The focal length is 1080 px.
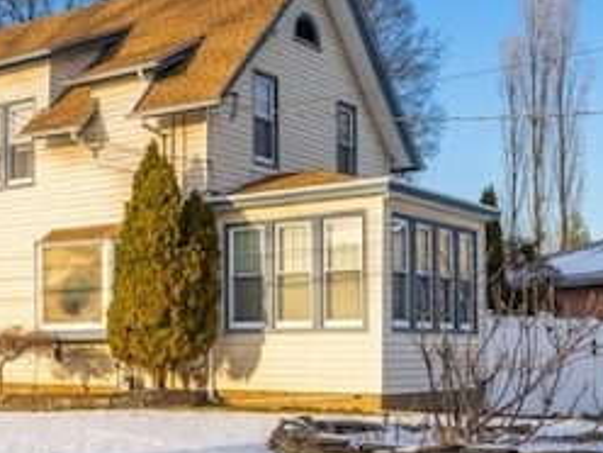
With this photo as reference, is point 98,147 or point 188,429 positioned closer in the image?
point 188,429

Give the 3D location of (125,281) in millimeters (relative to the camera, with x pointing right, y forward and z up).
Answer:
(-2797, 16971, -867)

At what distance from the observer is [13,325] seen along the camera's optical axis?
63.5ft

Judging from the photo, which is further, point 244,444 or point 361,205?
point 361,205

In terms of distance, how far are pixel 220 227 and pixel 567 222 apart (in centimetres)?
2304

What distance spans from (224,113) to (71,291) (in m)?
4.13

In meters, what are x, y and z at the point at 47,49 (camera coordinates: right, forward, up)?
(-4.62, 19.38, 3.23)

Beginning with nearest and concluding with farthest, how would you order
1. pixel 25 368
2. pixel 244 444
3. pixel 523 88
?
pixel 244 444
pixel 25 368
pixel 523 88

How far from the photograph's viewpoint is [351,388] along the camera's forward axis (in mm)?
16297

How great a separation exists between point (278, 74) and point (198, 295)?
4.73m

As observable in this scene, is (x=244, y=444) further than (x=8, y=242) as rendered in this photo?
No

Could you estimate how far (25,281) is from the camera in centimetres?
1940

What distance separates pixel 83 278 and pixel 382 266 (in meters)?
5.51

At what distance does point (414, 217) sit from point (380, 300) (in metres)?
1.66

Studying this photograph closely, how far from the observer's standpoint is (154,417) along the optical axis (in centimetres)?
1484

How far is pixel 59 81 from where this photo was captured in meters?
19.8

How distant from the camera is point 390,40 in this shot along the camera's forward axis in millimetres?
39801

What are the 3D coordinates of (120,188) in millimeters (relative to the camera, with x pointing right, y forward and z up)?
(-3141, 18566, 662)

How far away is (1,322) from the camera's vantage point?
19637mm

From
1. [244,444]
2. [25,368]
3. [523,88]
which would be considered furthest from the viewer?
[523,88]

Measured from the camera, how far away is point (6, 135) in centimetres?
2006

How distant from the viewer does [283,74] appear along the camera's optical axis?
19497 mm

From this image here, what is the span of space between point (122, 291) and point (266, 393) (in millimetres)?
2779
